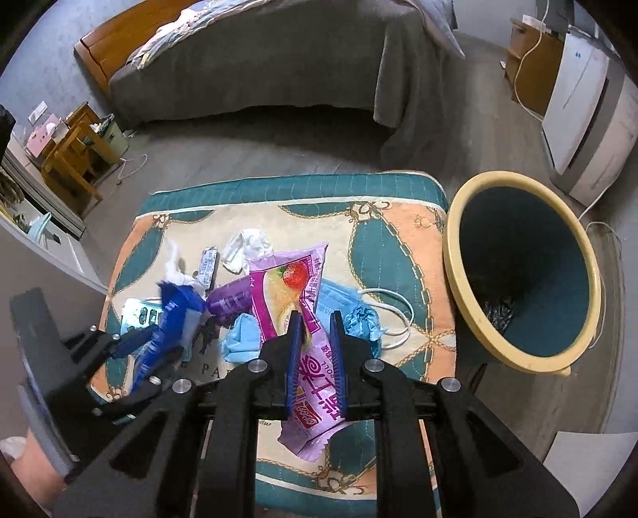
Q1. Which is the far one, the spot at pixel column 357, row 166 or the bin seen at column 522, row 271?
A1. spot at pixel column 357, row 166

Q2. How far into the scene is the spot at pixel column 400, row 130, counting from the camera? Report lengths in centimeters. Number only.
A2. 51.6

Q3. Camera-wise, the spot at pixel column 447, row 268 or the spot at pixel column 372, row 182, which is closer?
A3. spot at pixel column 447, row 268

